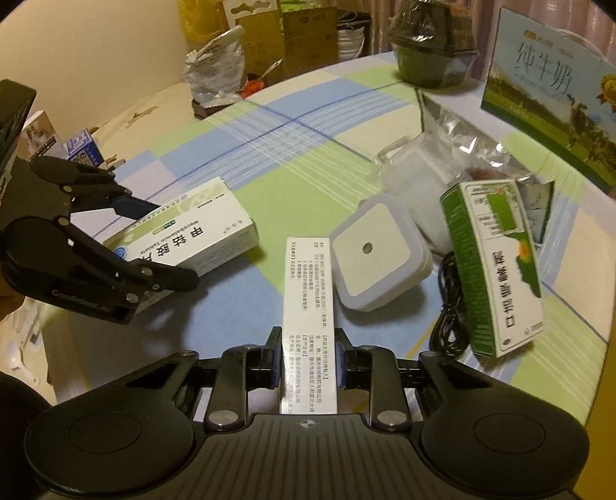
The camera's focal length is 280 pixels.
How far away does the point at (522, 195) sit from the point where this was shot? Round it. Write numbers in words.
nineteen centimetres
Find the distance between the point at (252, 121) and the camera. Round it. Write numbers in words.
thirty-six centimetres
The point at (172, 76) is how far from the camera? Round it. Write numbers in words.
one hundred twenty-four centimetres
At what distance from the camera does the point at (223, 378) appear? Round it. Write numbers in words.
eight centimetres
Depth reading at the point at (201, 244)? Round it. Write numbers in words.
twenty centimetres
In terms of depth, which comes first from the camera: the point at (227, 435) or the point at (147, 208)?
the point at (227, 435)
